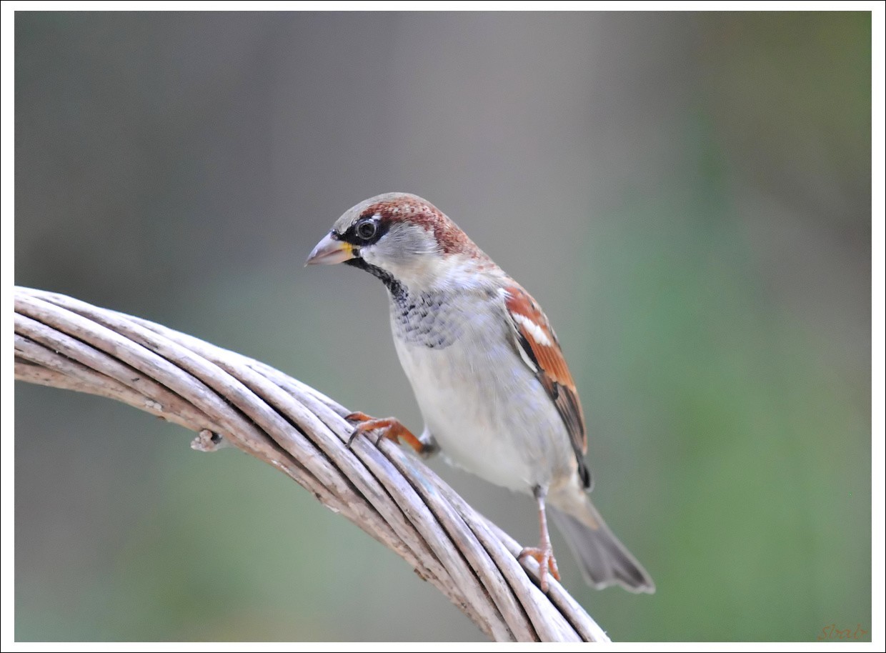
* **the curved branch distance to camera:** 34.5 cm
